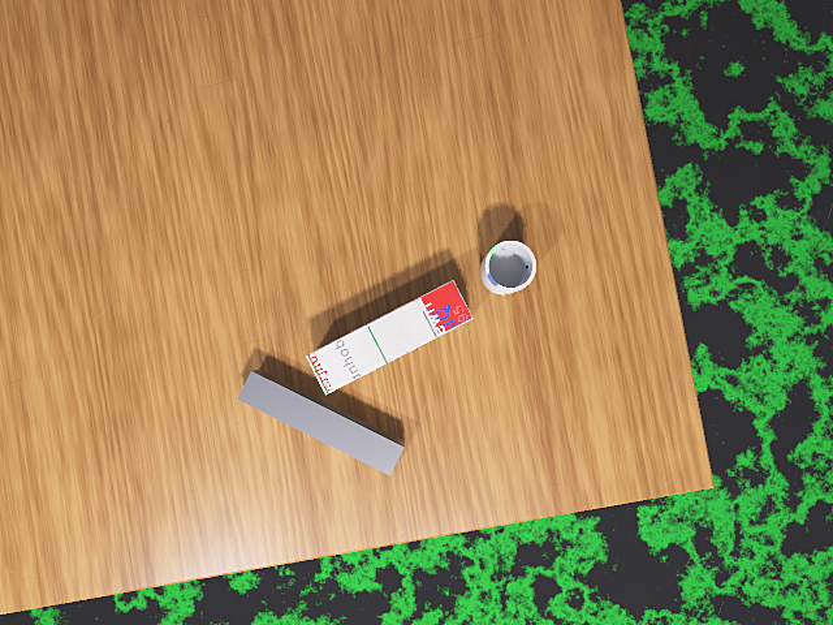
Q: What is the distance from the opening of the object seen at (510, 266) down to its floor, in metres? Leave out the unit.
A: 0.033
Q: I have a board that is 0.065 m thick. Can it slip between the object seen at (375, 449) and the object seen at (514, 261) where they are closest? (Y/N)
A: Y
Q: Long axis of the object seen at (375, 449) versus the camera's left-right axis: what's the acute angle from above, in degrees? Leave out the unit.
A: 26
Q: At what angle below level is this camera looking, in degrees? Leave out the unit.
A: 88
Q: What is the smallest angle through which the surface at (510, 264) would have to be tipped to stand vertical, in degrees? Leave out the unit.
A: 90
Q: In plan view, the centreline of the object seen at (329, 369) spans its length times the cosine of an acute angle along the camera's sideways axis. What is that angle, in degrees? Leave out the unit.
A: 27
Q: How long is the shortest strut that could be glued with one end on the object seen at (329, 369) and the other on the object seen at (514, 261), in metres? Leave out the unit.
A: 0.023
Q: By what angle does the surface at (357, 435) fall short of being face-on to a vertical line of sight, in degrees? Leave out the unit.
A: 0
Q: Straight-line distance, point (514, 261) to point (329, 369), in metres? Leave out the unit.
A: 0.168
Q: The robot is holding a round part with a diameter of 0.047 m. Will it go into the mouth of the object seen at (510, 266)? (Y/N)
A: N
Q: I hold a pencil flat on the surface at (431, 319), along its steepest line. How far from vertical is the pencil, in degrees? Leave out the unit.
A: 90
